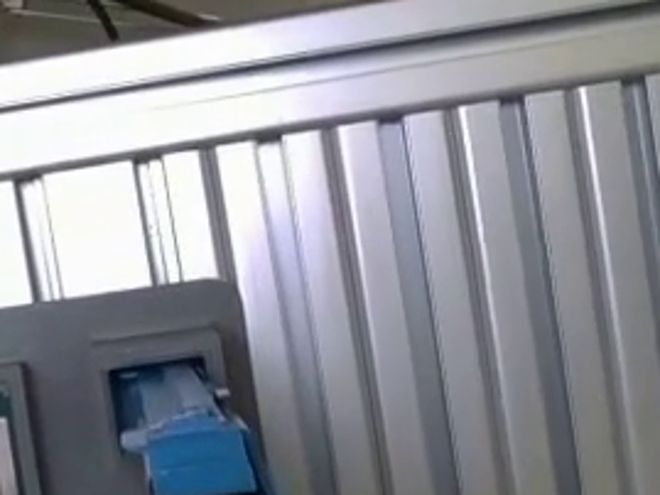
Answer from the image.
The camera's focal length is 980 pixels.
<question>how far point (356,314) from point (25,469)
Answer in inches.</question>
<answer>Just about 4.7 in.</answer>
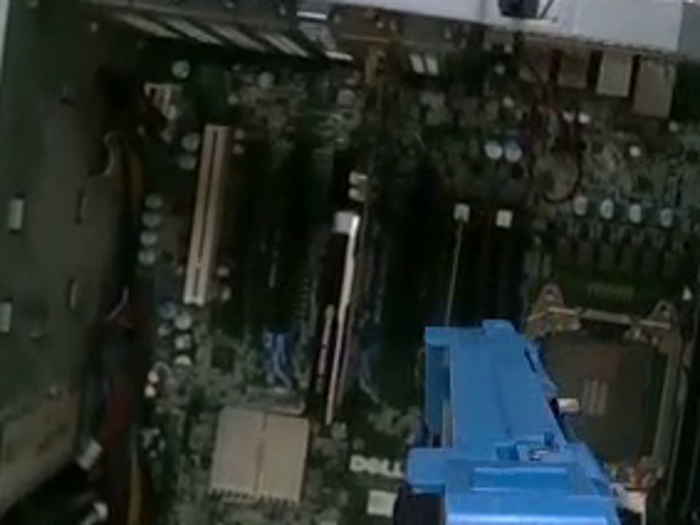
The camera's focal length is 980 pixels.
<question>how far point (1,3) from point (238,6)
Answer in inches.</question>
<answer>Just about 3.1 in.</answer>
